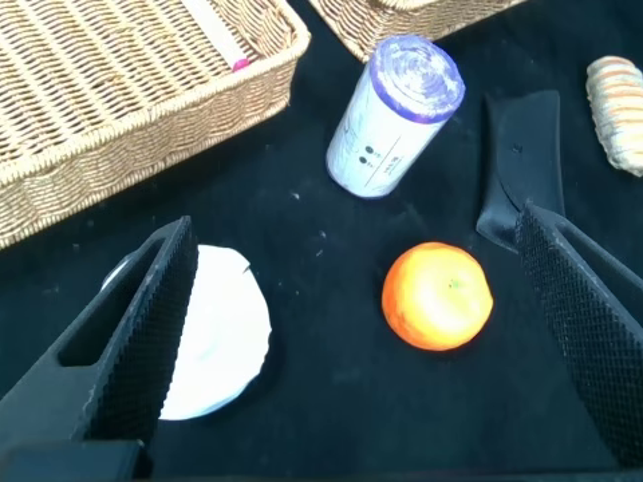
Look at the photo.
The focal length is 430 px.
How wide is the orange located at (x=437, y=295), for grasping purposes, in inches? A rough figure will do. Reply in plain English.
For the orange located at (x=437, y=295), the width is 3 in.

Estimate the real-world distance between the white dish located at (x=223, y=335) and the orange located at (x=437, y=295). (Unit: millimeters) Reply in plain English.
The Euclidean distance from the white dish located at (x=223, y=335) to the orange located at (x=437, y=295) measures 138 mm.

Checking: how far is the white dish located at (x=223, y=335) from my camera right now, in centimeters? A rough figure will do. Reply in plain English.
The range from the camera to the white dish located at (x=223, y=335) is 25 cm.

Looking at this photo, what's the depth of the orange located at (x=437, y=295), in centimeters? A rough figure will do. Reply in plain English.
The distance between the lens and the orange located at (x=437, y=295) is 28 cm.

